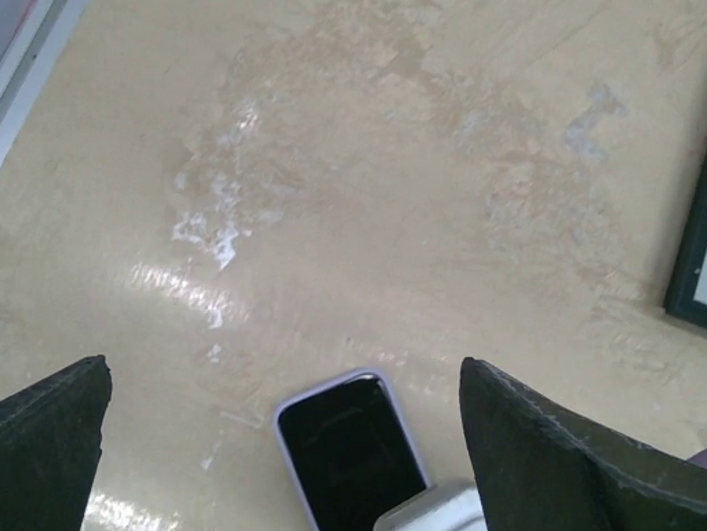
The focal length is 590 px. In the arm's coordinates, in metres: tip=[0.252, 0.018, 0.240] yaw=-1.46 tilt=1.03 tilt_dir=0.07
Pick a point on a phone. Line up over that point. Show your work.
Phone: at (350, 466)
Going straight down, the gripper lands at: (277, 376)
Gap right in the image ≈ 0.044 m
Gap up in the image ≈ -0.053 m
Image right, in the arm's axes = (cos(yaw), sin(yaw)) = (cos(-1.46), sin(-1.46)) = (0.111, -0.994)
Image up, in the arm's axes = (-sin(yaw), cos(yaw)) = (0.994, 0.111)
Move = gap right * image right + gap up * image up = 0.044 * (0.111, -0.994) + (-0.053) * (0.994, 0.111) = (-0.048, -0.050) m
New position = tip + move = (0.252, 0.018) + (-0.048, -0.050) = (0.204, -0.032) m
Distance to move = sqrt((-0.048)^2 + (-0.050)^2) = 0.069 m
Already lined up (within 0.02 m)? 0.069 >= 0.02, so no
